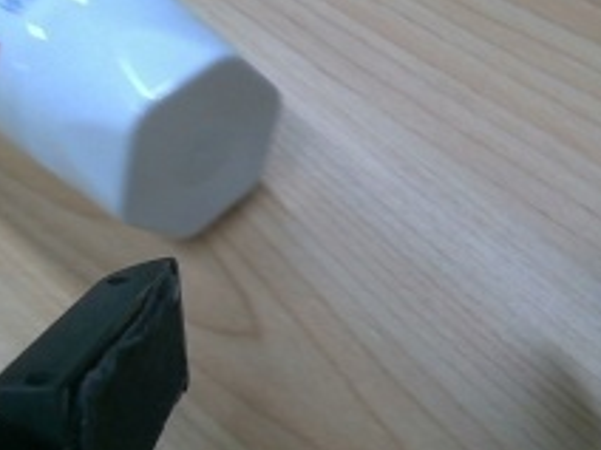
(1) i need the depth for point column 389, row 196
Solution: about 13.4 centimeters
(2) How far is point column 140, row 425 from where the picture was taken?
Solution: about 7.6 centimeters
(3) How far into the scene is point column 582, row 375, counting from the camera?
Solution: about 11.6 centimeters
(4) What depth would a depth sensor at the camera report for point column 409, row 230?
Solution: about 13.1 centimeters
(5) From the camera, how far is point column 432, row 140?
Solution: about 13.9 centimeters
